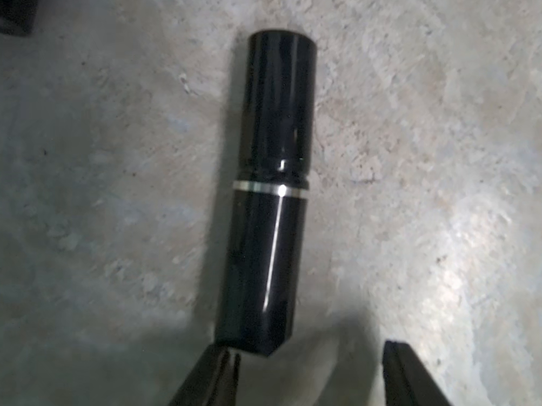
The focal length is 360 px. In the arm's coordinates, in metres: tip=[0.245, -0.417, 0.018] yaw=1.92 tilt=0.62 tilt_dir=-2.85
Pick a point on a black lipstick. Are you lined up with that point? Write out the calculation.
Black lipstick: pixel (272, 190)
Going straight down, the gripper lands at: (306, 347)
Error right in the picture ≈ -0.010 m
Error up in the picture ≈ 0.041 m
Picture right, in the arm's axes = (cos(yaw), sin(yaw)) = (cos(1.92), sin(1.92)) = (-0.342, 0.940)
Picture up, in the arm's axes = (-sin(yaw), cos(yaw)) = (-0.940, -0.342)
Move = error right · picture right + error up · picture up = -0.010 · (-0.342, 0.940) + 0.041 · (-0.940, -0.342) = (-0.035, -0.023) m
Goal = tip + move = (0.245, -0.417) + (-0.035, -0.023) = (0.210, -0.440) m
Length of the move = √((-0.035)² + (-0.023)²) = 0.042 m
Lined up (within 0.02 m)? 0.042 ≥ 0.02, so no
